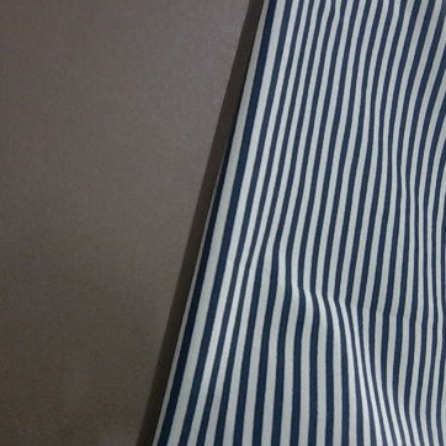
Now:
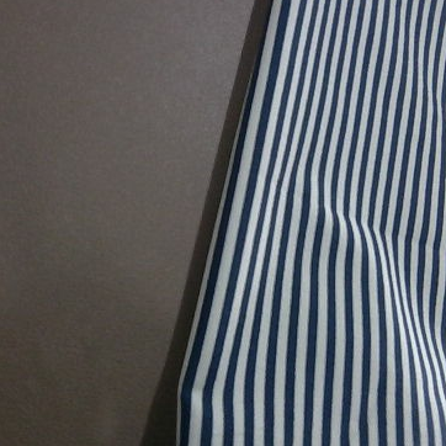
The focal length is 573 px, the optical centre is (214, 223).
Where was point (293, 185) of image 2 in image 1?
[261, 266]
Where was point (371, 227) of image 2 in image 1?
[337, 301]
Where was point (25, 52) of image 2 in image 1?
[6, 149]
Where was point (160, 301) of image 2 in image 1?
[132, 382]
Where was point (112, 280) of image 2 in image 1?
[86, 364]
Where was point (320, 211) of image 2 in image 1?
[288, 289]
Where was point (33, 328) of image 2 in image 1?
[9, 414]
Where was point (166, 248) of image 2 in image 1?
[139, 330]
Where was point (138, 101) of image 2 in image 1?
[114, 190]
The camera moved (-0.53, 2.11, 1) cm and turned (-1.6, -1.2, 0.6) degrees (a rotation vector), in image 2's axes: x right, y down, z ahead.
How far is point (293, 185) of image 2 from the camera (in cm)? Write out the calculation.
Match in image 1: (261, 266)
Lens distortion: small
Corrected for the turn = (261, 266) rotated by (1.6, 1.2, -0.6) degrees = (273, 249)
Parallax in y = 249 - 185 = 64 px
Pixels from centre = 249 - 223 = 26 px
Depth = (focal length * move down - pixels from centre * move ahead) / parallax = (573 * 2.11 - 26 * 1) / 64 = (1209.03 - 26) / 64 = 1183.03 / 64 = 18.5 cm
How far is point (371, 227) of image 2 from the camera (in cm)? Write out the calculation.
Match in image 1: (337, 301)
Lens distortion: small
Corrected for the turn = (337, 301) rotated by (1.6, 1.2, -0.6) degrees = (350, 284)
Parallax in y = 284 - 227 = 57 px
Pixels from centre = 284 - 223 = 61 px
Depth = (focal length * move down - pixels from centre * move ahead) / parallax = (573 * 2.11 - 61 * 1) / 57 = (1209.03 - 61) / 57 = 1148.03 / 57 = 20.1 cm
